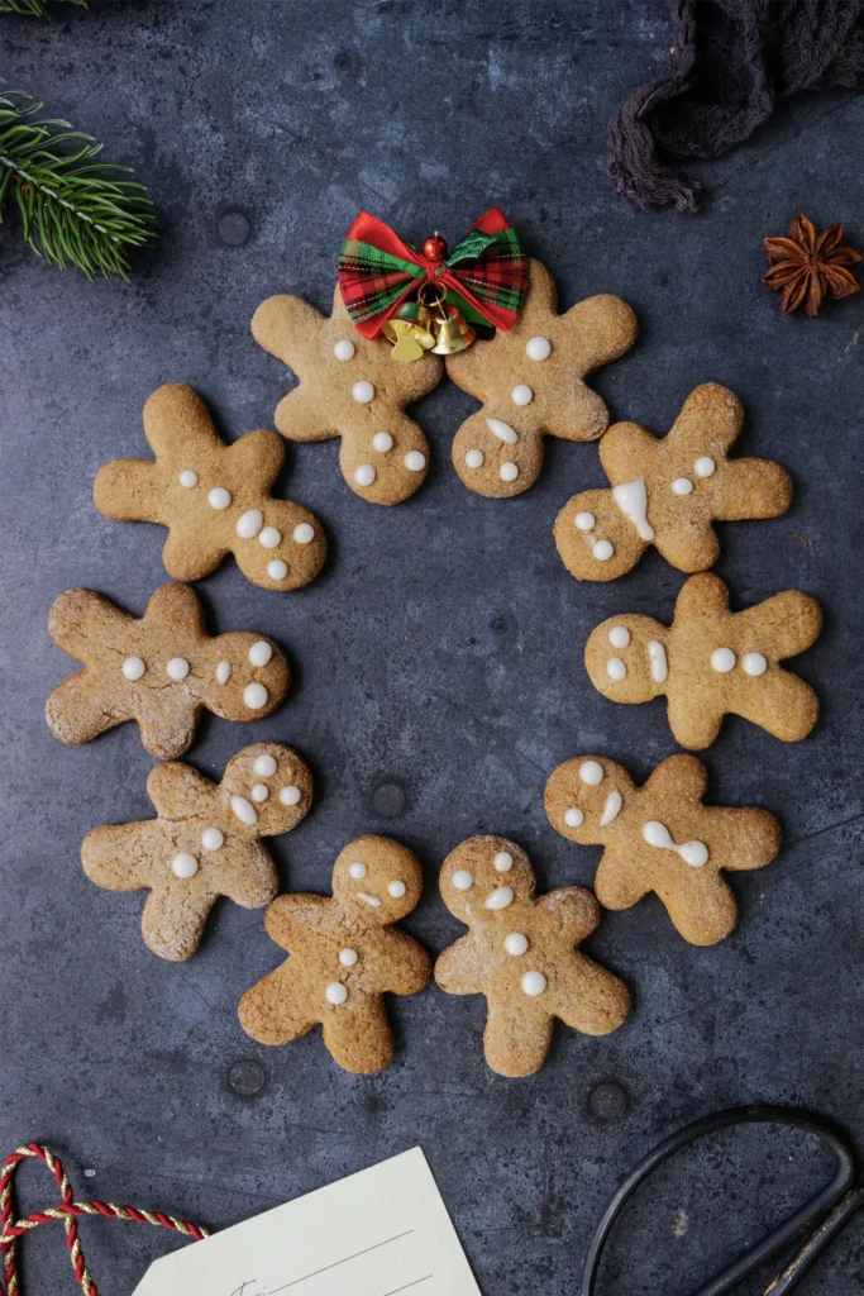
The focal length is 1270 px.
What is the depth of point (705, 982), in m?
0.462
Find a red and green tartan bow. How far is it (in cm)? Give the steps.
Location: (459, 274)
Opposite edges: (339, 274), (528, 270)
Size in the image = √((528 - 339)² + (274 - 270)²) = 189 px
Physical size ≈ 6.7 cm
Depth = focal length × physical size / size in the image = 1270 × 6.7 / 189 = 45.0 cm
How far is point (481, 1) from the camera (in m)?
0.475
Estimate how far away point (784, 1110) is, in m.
0.453
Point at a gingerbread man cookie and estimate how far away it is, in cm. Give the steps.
Location: (157, 670)
Opposite edges: (58, 647), (289, 681)
Size in the image = √((289 - 58)² + (681 - 647)²) = 233 px
Physical size ≈ 8.5 cm
Depth = focal length × physical size / size in the image = 1270 × 8.5 / 233 = 46.3 cm
